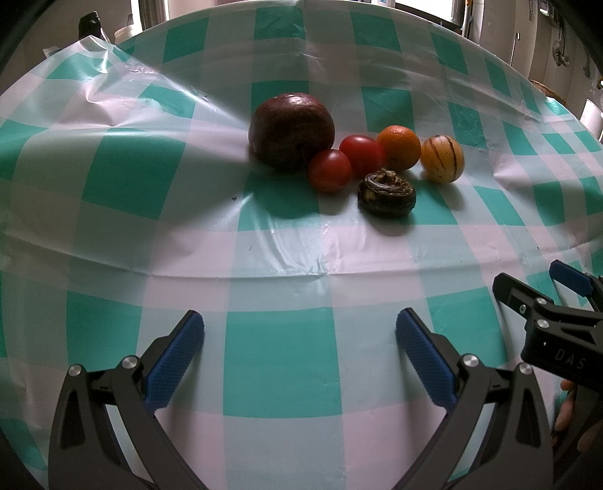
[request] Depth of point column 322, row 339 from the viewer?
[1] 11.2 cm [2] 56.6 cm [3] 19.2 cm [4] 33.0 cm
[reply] 1
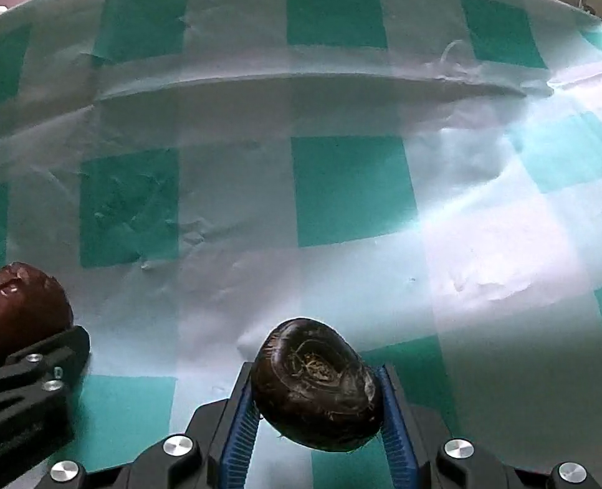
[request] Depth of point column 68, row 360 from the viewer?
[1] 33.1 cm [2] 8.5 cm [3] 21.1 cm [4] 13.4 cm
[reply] 4
